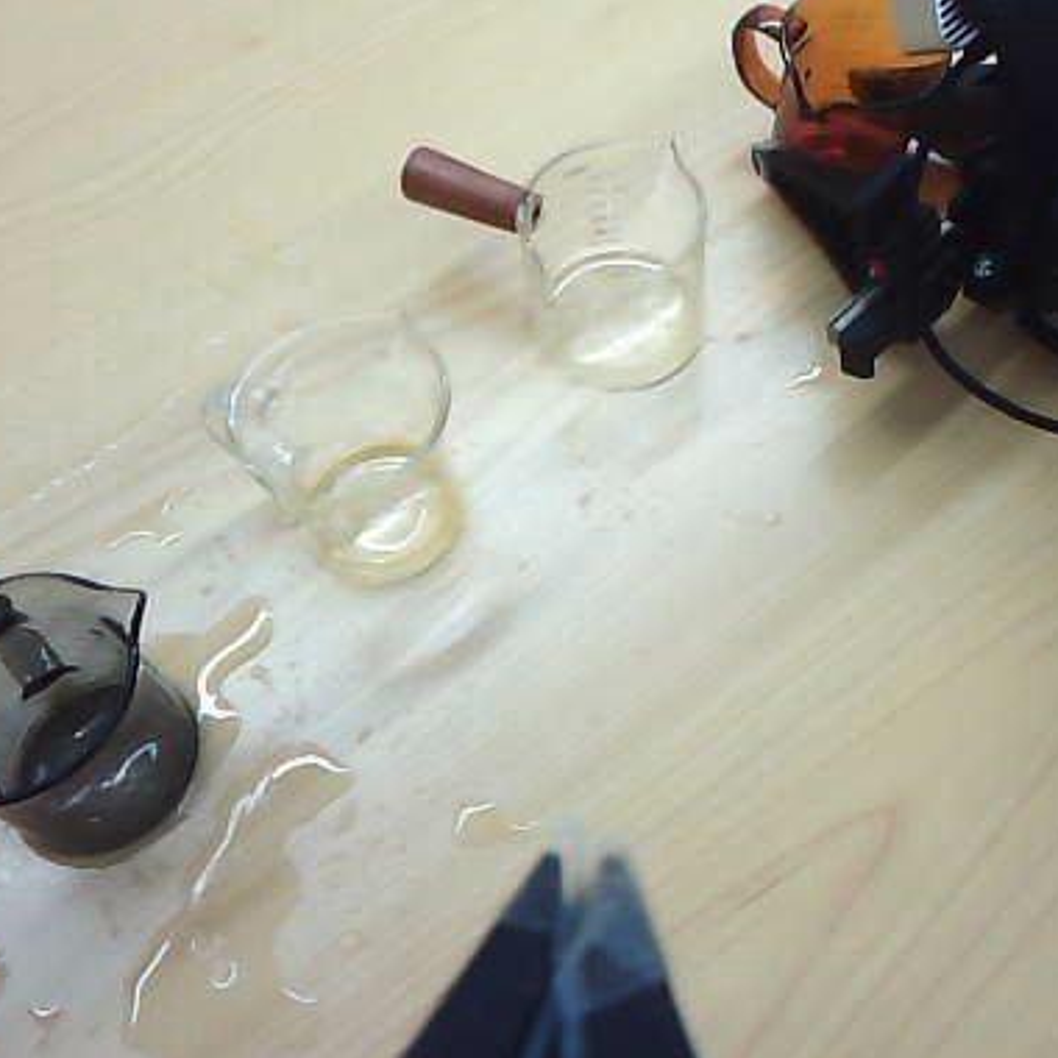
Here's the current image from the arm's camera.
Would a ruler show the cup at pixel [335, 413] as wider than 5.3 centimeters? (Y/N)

Y.

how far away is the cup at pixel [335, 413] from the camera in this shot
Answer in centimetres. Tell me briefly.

It's about 42.1 centimeters away.

